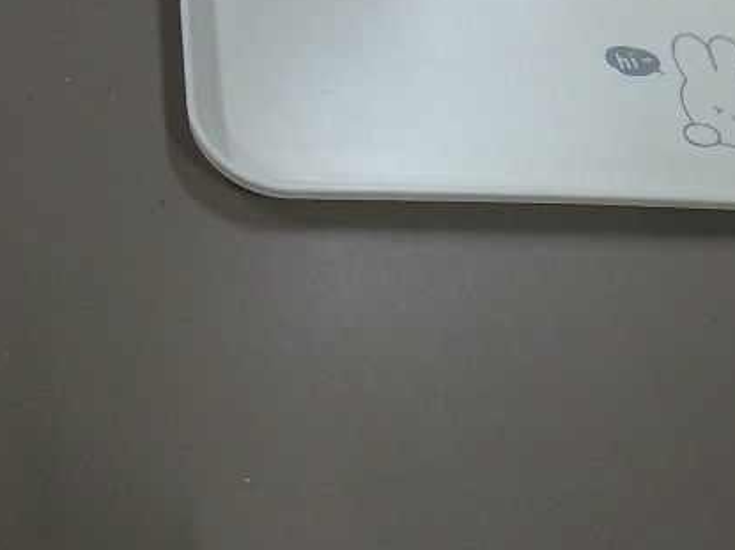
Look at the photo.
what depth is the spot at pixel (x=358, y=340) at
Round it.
11in.
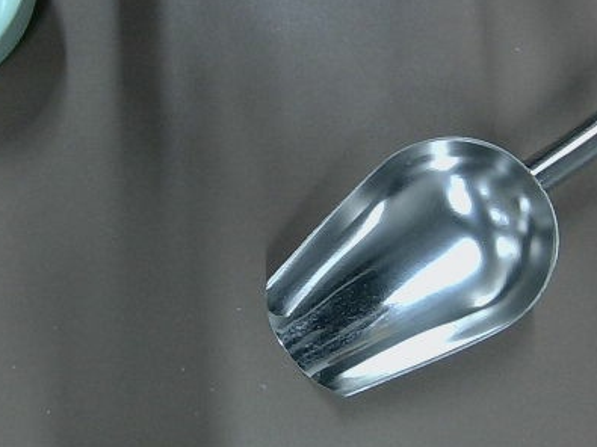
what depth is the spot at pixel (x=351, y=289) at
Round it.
14in.
